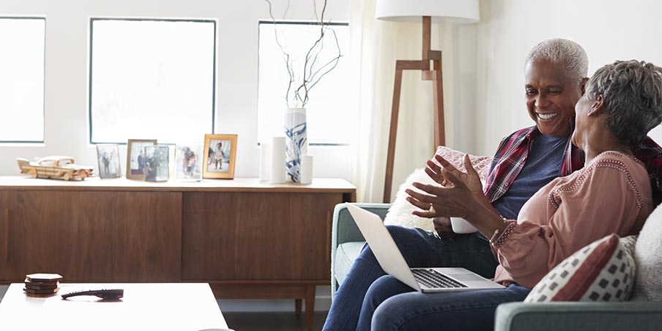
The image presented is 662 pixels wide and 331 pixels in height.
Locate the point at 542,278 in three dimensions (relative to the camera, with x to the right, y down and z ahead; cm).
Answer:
(45, 24, 175)

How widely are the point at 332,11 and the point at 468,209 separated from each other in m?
2.33

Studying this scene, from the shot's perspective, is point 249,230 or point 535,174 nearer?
point 535,174

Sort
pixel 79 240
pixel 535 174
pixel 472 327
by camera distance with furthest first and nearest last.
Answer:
pixel 79 240 > pixel 535 174 > pixel 472 327

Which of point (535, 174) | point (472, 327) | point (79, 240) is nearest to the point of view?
point (472, 327)

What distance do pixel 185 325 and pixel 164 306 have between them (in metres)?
0.25

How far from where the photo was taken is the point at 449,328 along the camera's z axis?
1.87 m

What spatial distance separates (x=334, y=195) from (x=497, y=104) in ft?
2.84

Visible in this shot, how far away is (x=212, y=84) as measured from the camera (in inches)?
160

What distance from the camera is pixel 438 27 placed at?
4.02 meters

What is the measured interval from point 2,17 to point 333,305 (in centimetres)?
251

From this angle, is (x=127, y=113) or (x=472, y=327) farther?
(x=127, y=113)

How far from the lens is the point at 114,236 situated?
349 cm

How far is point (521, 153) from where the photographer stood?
2.54m

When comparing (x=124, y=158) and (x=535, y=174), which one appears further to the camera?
(x=124, y=158)

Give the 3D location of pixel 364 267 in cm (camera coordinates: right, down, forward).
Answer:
(9, 29, 230)

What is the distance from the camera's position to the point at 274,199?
359 cm

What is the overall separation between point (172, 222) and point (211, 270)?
278 mm

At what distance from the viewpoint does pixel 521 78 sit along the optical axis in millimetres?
3438

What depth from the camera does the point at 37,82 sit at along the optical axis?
3.97 meters

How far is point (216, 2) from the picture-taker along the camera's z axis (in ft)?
13.1

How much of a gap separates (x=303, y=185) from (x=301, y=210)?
113mm

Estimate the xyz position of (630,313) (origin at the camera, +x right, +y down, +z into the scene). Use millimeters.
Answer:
(542, 269, 1479)
